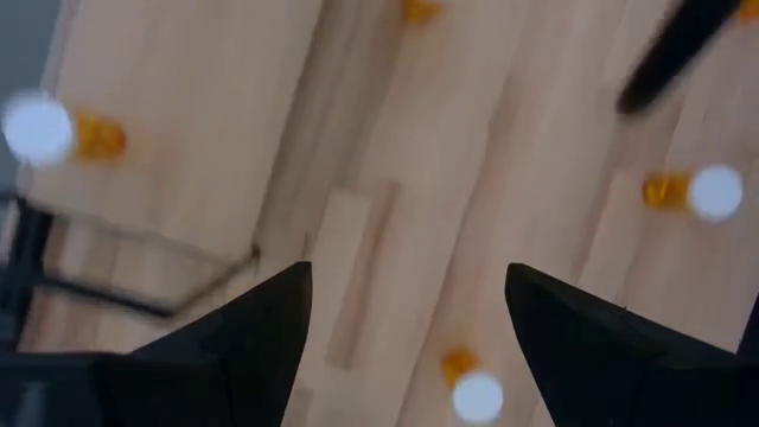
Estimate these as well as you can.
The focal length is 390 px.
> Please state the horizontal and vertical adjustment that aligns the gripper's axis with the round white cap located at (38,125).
Left 0.245 metres and up 0.026 metres.
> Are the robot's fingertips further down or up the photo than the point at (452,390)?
Up.
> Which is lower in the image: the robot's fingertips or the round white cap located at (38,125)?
The robot's fingertips.
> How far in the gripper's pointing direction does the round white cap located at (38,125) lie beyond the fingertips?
About 0.167 metres.
